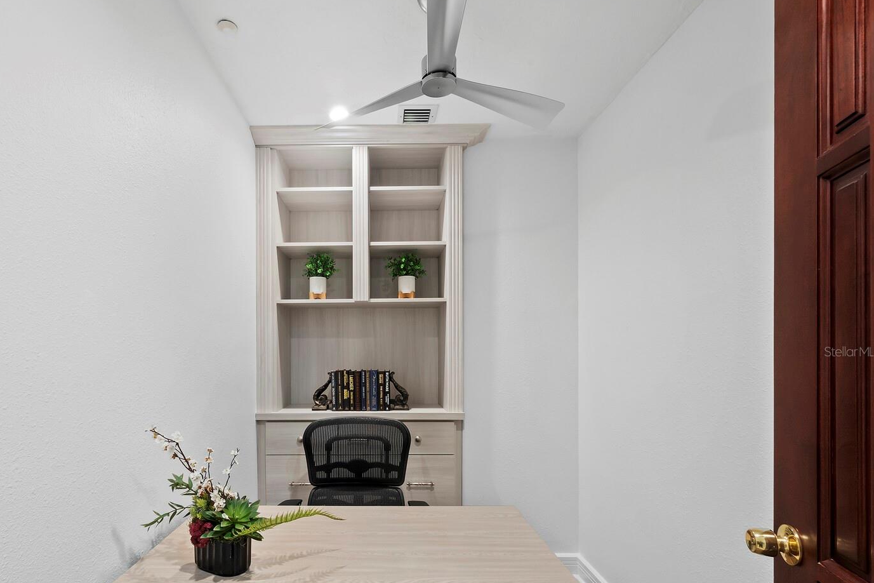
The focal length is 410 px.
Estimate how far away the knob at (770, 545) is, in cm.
78.0
